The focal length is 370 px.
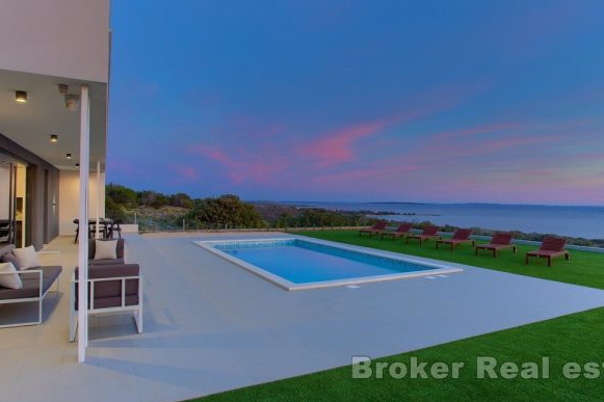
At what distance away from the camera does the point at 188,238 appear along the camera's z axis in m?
14.1

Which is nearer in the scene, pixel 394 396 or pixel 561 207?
pixel 394 396

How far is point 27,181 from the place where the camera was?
10.0 meters

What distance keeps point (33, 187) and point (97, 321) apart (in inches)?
296

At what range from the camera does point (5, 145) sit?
690 centimetres

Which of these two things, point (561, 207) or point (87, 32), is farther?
point (561, 207)

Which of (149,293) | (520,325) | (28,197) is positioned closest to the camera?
(520,325)

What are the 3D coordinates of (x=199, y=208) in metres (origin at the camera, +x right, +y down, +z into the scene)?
(-4.97, 0.38, 17.82)

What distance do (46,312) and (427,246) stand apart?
1076 cm

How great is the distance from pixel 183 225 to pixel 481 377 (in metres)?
14.8

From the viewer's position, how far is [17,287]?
4.46 m

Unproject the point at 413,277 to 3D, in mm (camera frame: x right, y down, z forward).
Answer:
(2209, 1536, 7265)

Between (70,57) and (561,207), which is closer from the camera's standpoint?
(70,57)

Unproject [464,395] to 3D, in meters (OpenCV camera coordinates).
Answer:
(1.27, 1.52, 2.82)

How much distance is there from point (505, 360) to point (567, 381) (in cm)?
50

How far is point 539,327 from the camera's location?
4446 mm

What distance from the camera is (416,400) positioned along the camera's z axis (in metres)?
2.72

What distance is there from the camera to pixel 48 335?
4.02 m

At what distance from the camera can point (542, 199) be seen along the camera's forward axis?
22.0m

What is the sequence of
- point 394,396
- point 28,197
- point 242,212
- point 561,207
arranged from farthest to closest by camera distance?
point 561,207, point 242,212, point 28,197, point 394,396

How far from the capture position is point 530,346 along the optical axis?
12.6 feet

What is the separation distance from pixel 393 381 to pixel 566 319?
10.6 feet

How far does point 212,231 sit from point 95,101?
12.7 metres
